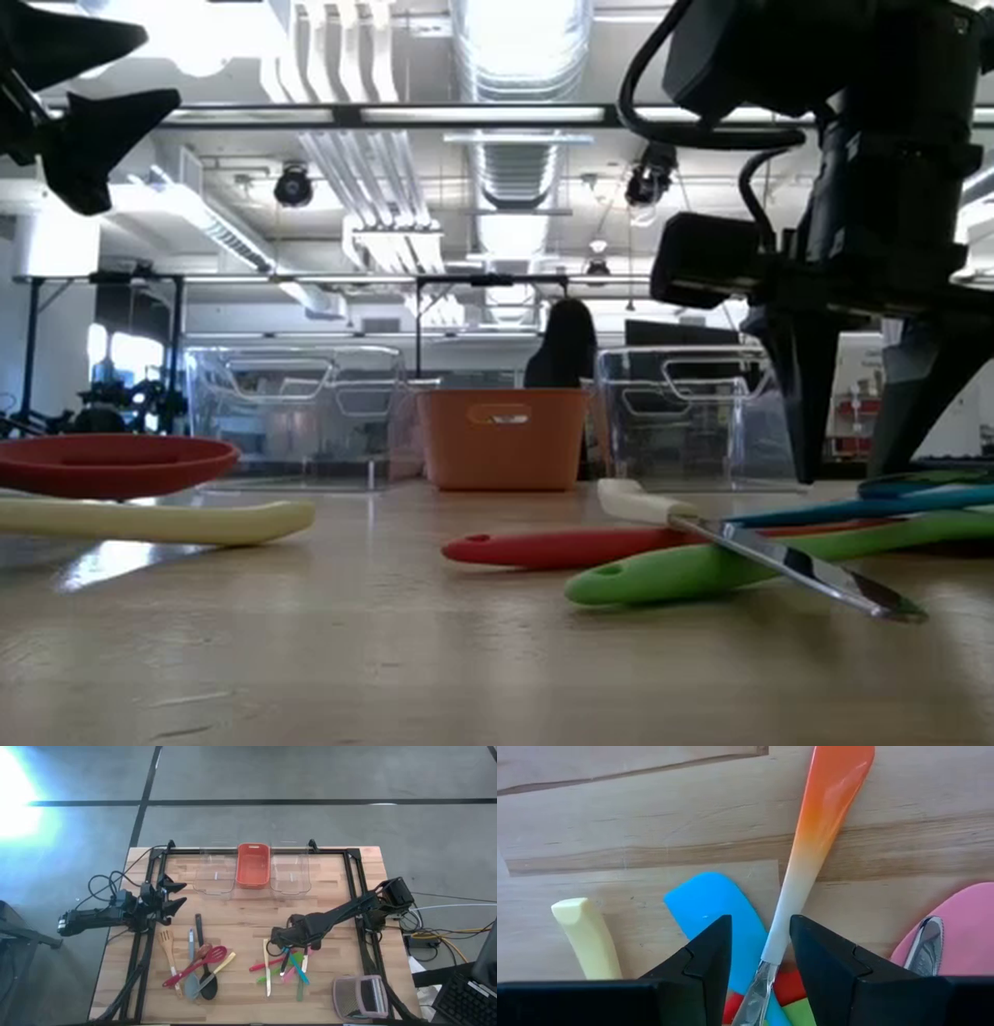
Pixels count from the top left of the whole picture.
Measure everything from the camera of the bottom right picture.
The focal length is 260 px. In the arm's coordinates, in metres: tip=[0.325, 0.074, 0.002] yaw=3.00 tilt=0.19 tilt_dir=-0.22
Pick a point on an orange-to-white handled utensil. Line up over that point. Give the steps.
Orange-to-white handled utensil: pixel (812, 847)
Spot straight below the gripper: (771, 919)
Error right in the image ≈ 0.015 m
Error up in the image ≈ 0.034 m
Image right, in the arm's axes = (cos(yaw), sin(yaw)) = (cos(3.00), sin(3.00)) = (-0.990, 0.141)
Image up, in the arm's axes = (-sin(yaw), cos(yaw)) = (-0.141, -0.990)
Move = error right × image right + error up × image up = 0.015 × (-0.990, 0.141) + 0.034 × (-0.141, -0.990) = (-0.020, -0.032) m
Goal = tip + move = (0.325, 0.074) + (-0.020, -0.032) = (0.305, 0.042) m
Distance to move = √((-0.020)² + (-0.032)²) = 0.038 m
Lined up to begin with (within 0.02 m)? 0.038 ≥ 0.02, so no
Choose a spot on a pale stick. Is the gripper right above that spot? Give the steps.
Pale stick: pixel (582, 932)
Spot straight below the gripper: (771, 919)
Error right in the image ≈ -0.102 m
Error up in the image ≈ -0.016 m
Image right, in the arm's axes = (cos(yaw), sin(yaw)) = (cos(3.00), sin(3.00)) = (-0.990, 0.141)
Image up, in the arm's axes = (-sin(yaw), cos(yaw)) = (-0.141, -0.990)
Move = error right × image right + error up × image up = -0.102 × (-0.990, 0.141) + (-0.016) × (-0.141, -0.990) = (0.103, 0.001) m
Goal = tip + move = (0.325, 0.074) + (0.103, 0.001) = (0.428, 0.075) m
Distance to move = √(0.103² + 0.001²) = 0.103 m
Lined up (within 0.02 m)? 0.103 ≥ 0.02, so no
